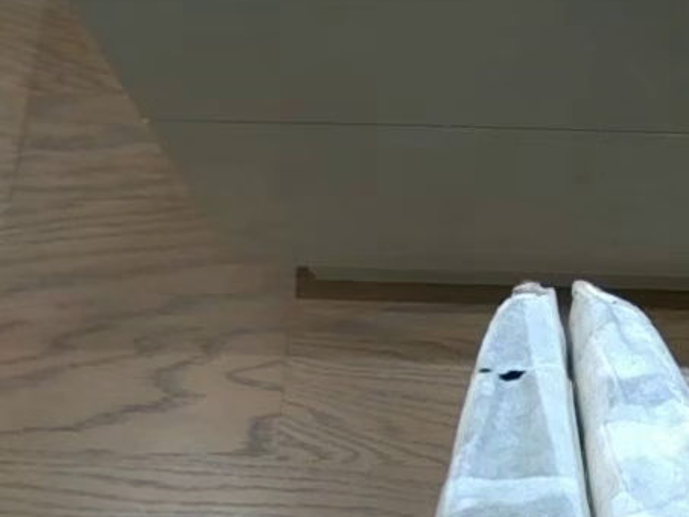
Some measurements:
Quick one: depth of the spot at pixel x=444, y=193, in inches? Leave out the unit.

30.2

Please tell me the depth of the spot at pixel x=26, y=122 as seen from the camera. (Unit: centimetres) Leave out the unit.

113.2

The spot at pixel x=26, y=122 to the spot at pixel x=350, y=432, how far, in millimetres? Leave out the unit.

498

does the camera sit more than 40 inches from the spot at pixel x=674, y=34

No

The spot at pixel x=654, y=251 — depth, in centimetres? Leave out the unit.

81.0

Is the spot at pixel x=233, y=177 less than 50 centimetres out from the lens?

No

